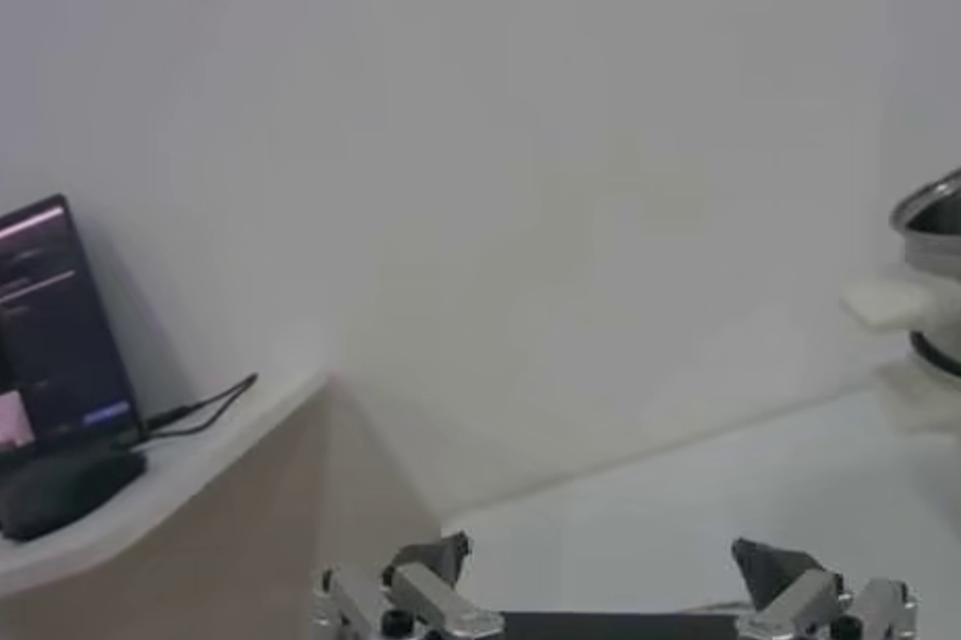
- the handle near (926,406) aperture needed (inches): 1.3
